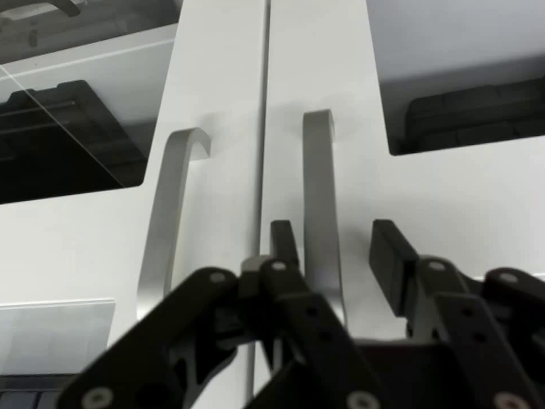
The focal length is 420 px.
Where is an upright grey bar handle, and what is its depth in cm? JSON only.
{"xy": [319, 182], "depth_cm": 16.6}
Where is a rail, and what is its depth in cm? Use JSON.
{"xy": [507, 210], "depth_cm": 16.7}
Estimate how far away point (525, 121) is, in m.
0.371
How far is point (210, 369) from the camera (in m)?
0.115
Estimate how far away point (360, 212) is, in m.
0.181
